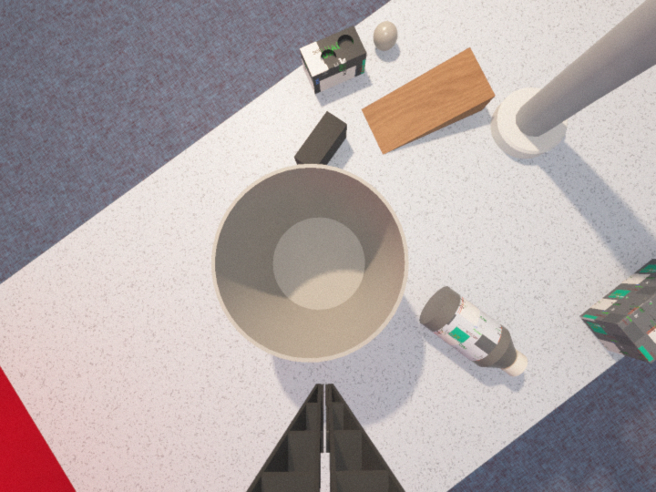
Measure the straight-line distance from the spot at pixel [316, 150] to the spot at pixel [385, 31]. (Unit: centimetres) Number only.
18.5

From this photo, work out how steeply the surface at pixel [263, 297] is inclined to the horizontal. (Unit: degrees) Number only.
79

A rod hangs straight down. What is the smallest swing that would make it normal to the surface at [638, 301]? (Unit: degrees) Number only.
89

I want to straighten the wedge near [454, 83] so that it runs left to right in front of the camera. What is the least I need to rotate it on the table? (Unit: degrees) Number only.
24

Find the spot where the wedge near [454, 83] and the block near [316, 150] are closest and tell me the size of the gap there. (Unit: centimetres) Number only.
3.5

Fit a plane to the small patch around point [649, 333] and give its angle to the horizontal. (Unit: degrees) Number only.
0

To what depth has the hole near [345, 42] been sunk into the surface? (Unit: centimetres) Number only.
0.7

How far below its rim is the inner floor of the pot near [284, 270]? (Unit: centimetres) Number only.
13.1

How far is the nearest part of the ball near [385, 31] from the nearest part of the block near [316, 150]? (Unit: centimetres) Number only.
12.3

